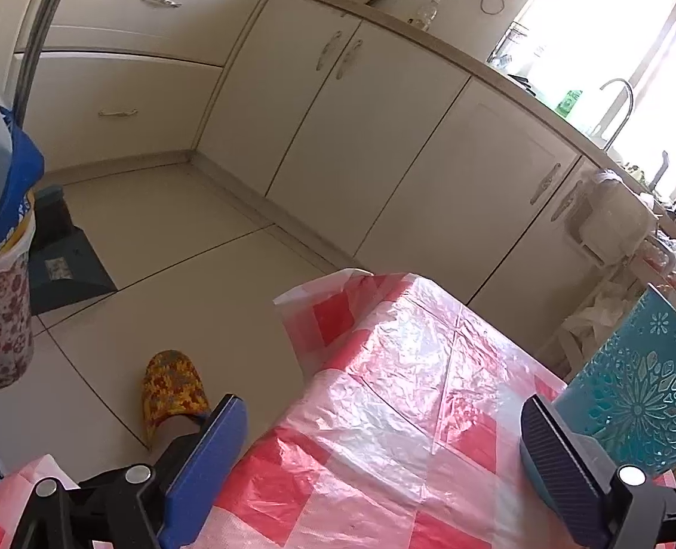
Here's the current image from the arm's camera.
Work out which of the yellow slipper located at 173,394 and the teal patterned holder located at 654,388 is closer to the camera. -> The teal patterned holder sits closer.
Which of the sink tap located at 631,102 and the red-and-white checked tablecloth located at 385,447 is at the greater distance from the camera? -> I think the sink tap.
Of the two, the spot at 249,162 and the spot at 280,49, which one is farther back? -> It would be the spot at 249,162.
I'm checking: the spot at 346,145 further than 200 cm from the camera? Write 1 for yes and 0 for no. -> 0
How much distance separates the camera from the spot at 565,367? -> Close to 77.6 cm.
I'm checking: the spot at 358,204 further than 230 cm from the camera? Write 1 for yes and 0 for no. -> 0
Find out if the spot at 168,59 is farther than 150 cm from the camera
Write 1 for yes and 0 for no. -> 0
